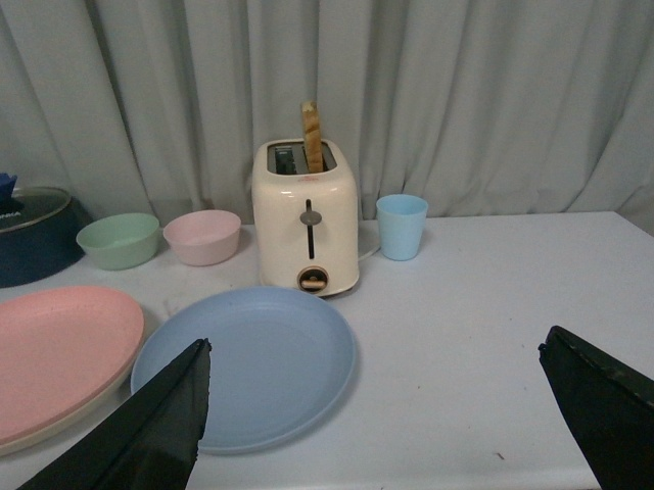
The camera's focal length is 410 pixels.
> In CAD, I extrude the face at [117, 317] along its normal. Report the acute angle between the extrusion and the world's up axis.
About 37°
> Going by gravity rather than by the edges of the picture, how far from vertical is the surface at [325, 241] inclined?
About 0°
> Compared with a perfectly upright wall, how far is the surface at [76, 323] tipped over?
About 86°
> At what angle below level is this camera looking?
About 29°
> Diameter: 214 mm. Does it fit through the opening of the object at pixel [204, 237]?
No
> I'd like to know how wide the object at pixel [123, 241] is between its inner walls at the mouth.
About 108 mm
